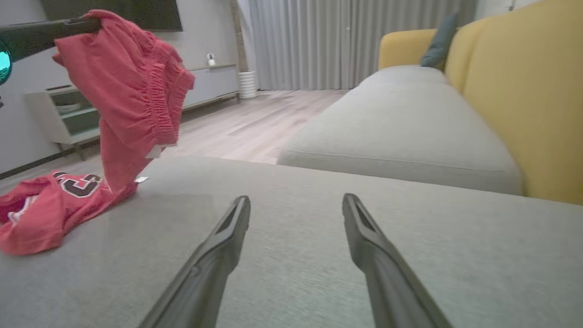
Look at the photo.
Can you see whether the spot at (315, 289) or the spot at (294, 125) is farther from the camera?
The spot at (294, 125).
Tell me the distance from the viewpoint to the spot at (147, 26).
2.2 m.
How far does the spot at (147, 26) sit from the spot at (441, 228)?
2.8 m.
The spot at (441, 228) or the spot at (147, 22), farther from camera?
The spot at (147, 22).
